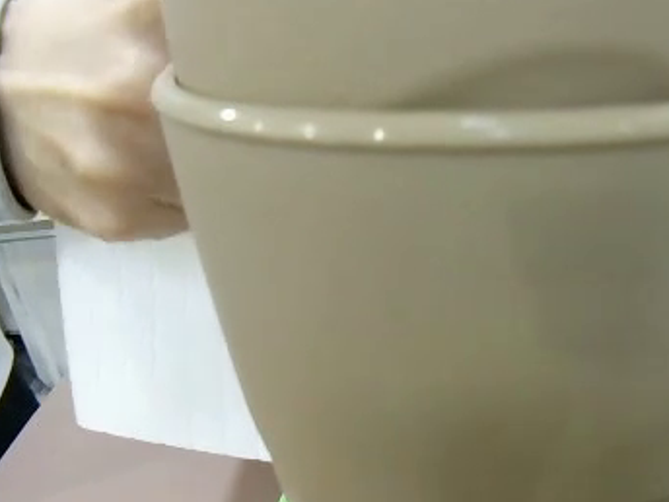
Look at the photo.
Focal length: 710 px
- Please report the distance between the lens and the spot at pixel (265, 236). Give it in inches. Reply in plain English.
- Relative to the camera, the spot at pixel (265, 236) sits at a depth of 2.5in.
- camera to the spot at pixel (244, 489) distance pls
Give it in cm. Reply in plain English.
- In camera coordinates, the spot at pixel (244, 489) has a depth of 46.9cm.
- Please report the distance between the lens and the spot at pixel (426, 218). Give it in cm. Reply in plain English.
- Seen from the camera, the spot at pixel (426, 218) lies at a depth of 5.4cm.
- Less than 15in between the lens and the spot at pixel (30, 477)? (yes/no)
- no
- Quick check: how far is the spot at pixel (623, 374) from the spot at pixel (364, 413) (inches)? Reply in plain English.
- The 3D distance between the spot at pixel (623, 374) and the spot at pixel (364, 413) comes to 1.0in.
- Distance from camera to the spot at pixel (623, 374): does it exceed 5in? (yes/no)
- no
